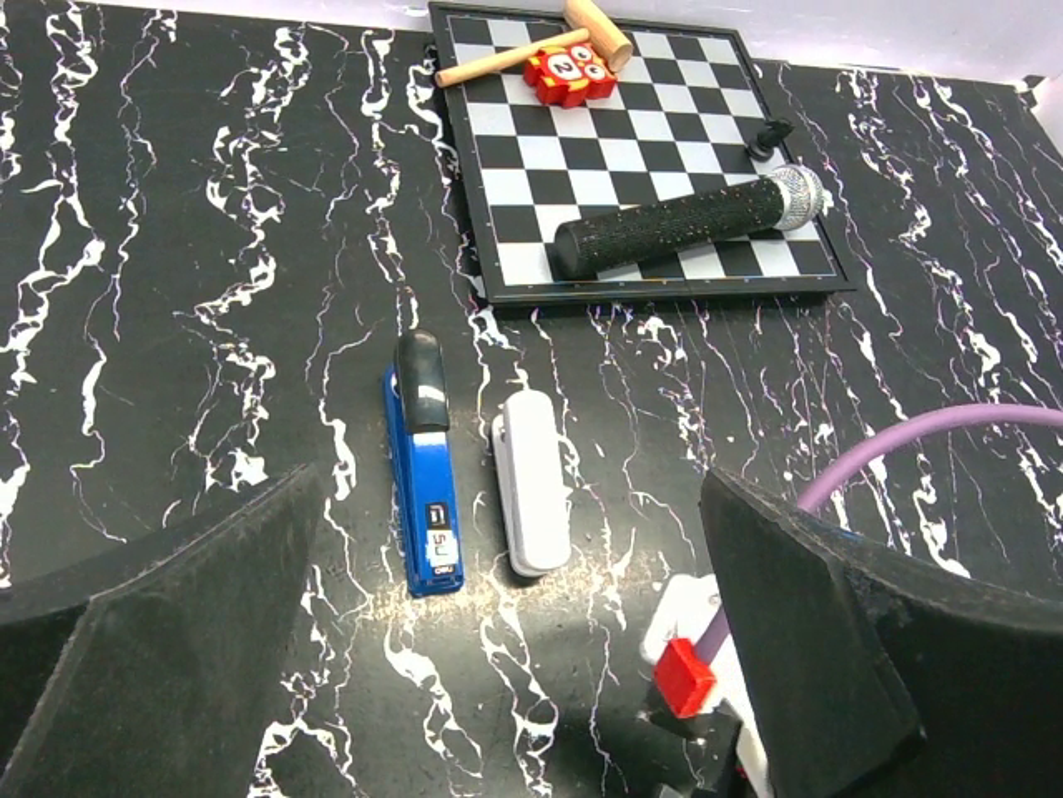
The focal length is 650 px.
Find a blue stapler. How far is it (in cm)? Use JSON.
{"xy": [416, 386], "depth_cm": 37.8}
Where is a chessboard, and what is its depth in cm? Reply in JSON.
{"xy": [685, 108], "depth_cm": 58.5}
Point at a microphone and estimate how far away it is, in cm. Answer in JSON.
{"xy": [784, 200], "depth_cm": 50.1}
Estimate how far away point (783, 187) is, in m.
0.501
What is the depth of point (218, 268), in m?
0.438
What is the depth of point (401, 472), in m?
0.389
